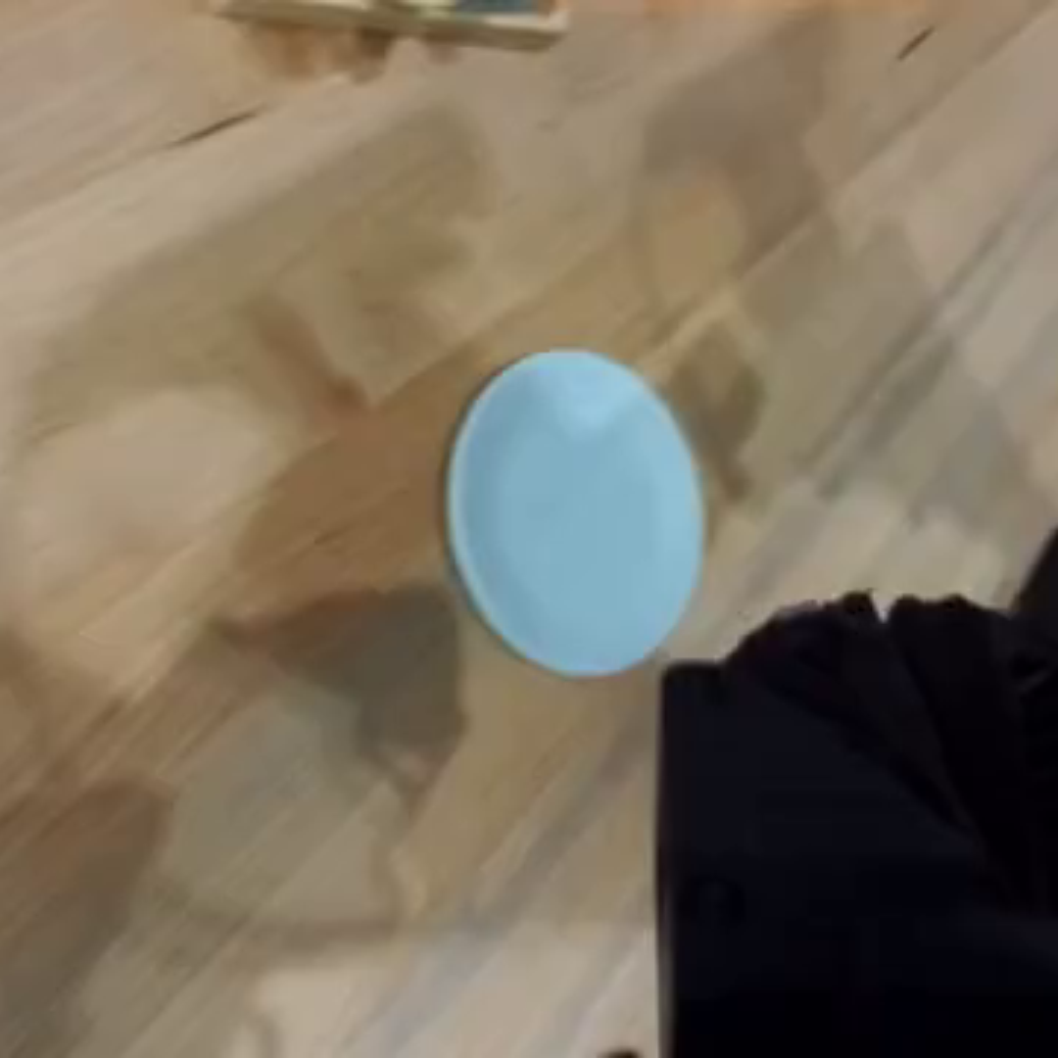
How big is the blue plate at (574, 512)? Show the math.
Real size ≈ 11.6 cm
Edge pixels: (574, 351), (574, 677)
Apparent size = 677 - 351 = 326 px
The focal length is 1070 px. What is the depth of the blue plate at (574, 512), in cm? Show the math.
Depth = focal length * real size / apparent size = 1070 * 11.6 / 326 = 38.1 cm
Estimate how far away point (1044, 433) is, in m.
0.629
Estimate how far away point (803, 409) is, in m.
0.479
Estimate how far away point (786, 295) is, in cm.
47.9
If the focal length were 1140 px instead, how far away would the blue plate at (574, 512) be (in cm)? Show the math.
Depth = focal length * real size / apparent size = 1140 * 11.6 / 326 = 40.6 cm
